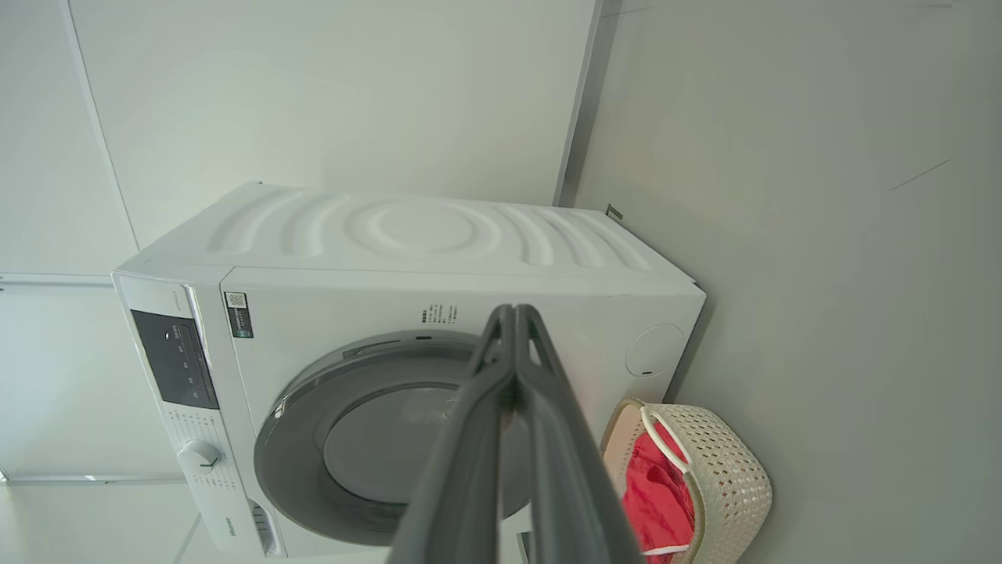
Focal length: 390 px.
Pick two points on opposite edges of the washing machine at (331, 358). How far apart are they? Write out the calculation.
Physical span ~ 76.1 cm
Opposite edges: (171, 442), (605, 216)
Span in pixels = sqrt((605 - 171)**2 + (442 - 216)**2) = 489 px
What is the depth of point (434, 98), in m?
0.90
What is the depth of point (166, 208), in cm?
89.4
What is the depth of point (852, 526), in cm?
38.5
